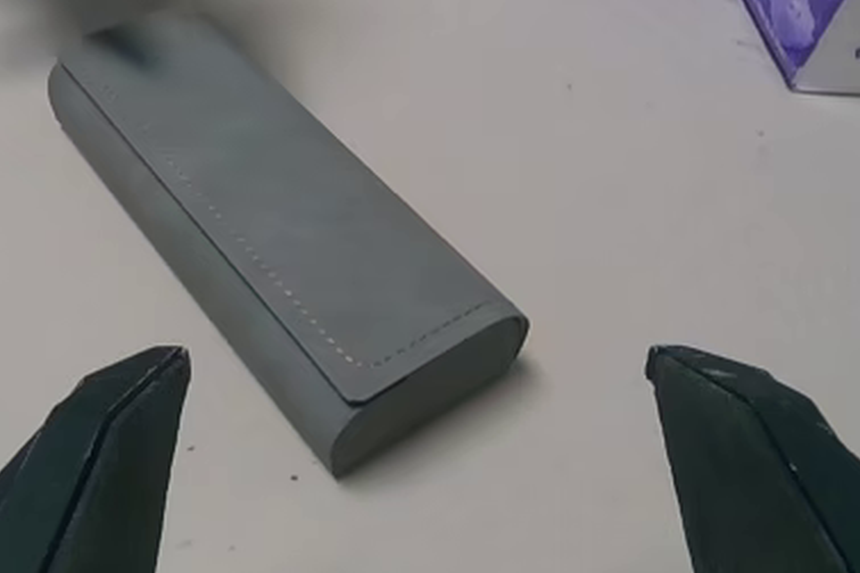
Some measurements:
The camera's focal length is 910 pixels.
Do you know how wide the case is? In metres, please. Just the number.

0.056

